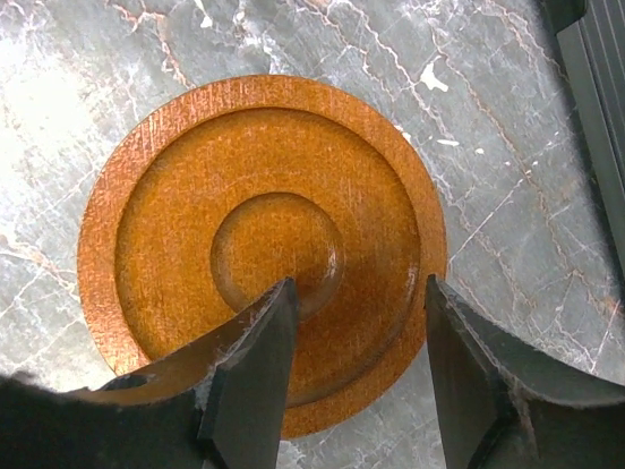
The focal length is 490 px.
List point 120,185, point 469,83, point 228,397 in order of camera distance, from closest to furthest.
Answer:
1. point 228,397
2. point 120,185
3. point 469,83

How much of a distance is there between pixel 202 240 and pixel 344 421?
3.12 inches

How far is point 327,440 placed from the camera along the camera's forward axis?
6.59 inches

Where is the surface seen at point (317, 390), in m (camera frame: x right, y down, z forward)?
(0.002, 0.049, 0.156)

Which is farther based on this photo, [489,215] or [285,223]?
[489,215]

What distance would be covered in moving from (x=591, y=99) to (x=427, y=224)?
75 millimetres

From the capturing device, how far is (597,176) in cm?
17.3

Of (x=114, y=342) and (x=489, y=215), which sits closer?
(x=114, y=342)

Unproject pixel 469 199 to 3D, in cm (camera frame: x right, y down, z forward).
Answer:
(5.7, -1.3, 17.4)

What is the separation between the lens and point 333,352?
157mm

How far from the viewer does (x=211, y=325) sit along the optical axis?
14.9 centimetres

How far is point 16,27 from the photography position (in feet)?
0.459

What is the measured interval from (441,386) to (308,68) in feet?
0.344

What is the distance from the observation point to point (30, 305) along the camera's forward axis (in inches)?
5.71

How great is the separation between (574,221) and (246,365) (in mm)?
154

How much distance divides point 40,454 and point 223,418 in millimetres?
36

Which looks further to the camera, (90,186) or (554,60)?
(554,60)

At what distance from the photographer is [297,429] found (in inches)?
6.06

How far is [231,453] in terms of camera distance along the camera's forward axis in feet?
0.252

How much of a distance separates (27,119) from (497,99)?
150 millimetres

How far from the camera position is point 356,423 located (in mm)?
169

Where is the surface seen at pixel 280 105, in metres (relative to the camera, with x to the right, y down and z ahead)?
(-0.009, -0.038, 0.145)

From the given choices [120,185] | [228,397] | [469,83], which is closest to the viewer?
[228,397]
